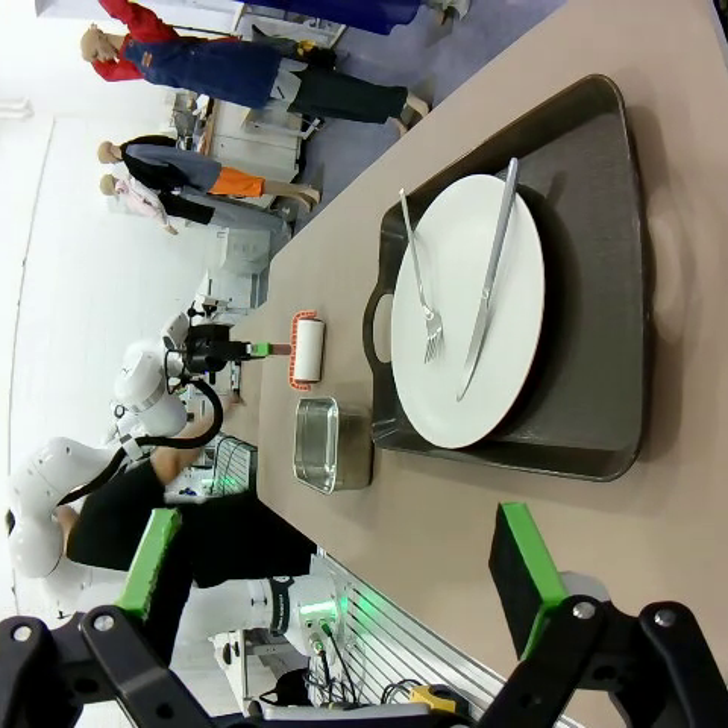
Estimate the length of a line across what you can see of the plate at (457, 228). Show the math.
Physical span ≈ 25.4 cm
Edge pixels: (450, 448), (484, 177)
Span in pixels = √((484 − 450)² + (448 − 177)²) = 273 px
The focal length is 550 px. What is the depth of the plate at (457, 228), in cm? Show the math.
Depth = focal length × physical span ÷ span in pixels = 550 × 25.4 ÷ 273 = 51.2 cm
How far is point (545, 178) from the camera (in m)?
0.422
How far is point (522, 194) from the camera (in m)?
0.450
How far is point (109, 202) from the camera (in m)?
4.320
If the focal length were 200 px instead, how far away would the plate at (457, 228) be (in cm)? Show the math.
Depth = focal length × physical span ÷ span in pixels = 200 × 25.4 ÷ 273 = 18.6 cm
